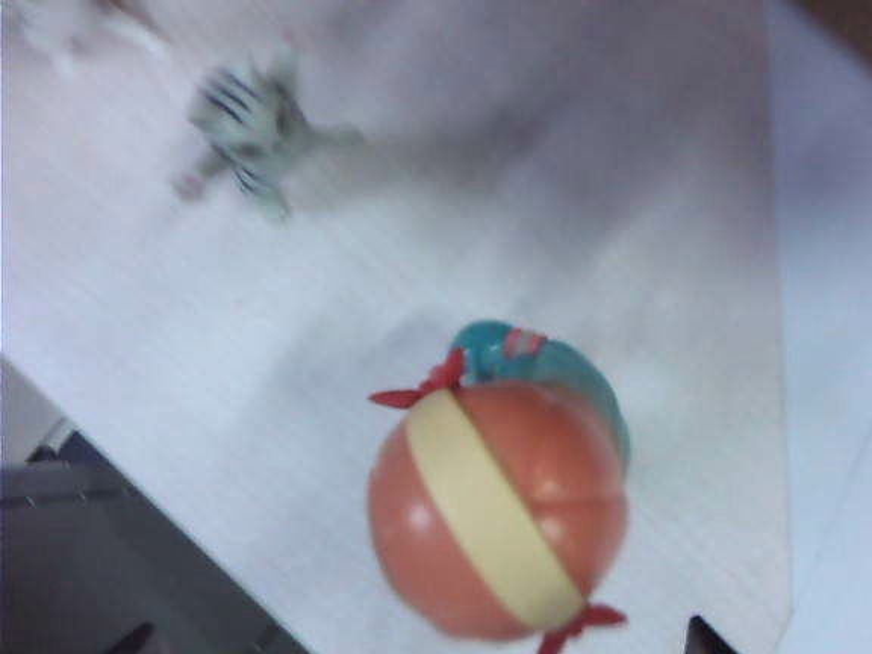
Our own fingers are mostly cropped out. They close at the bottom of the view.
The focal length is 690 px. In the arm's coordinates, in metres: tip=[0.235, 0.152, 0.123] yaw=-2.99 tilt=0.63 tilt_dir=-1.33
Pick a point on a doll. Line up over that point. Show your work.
Doll: at (500, 507)
Where the gripper would land: (435, 616)
Error right in the image ~ 0.010 m
Error up in the image ~ 0.017 m
Image right, in the arm's axes = (cos(yaw), sin(yaw)) = (cos(-2.99), sin(-2.99)) = (-0.989, -0.151)
Image up, in the arm's axes = (-sin(yaw), cos(yaw)) = (0.151, -0.989)
Move = error right * image right + error up * image up = 0.010 * (-0.989, -0.151) + 0.017 * (0.151, -0.989) = (-0.007, -0.018) m
New position = tip + move = (0.235, 0.152) + (-0.007, -0.018) = (0.228, 0.134) m
Length of the move = sqrt((-0.007)**2 + (-0.018)**2) = 0.019 m
Already lined up (within 0.02 m)? 0.019 < 0.02, so yes
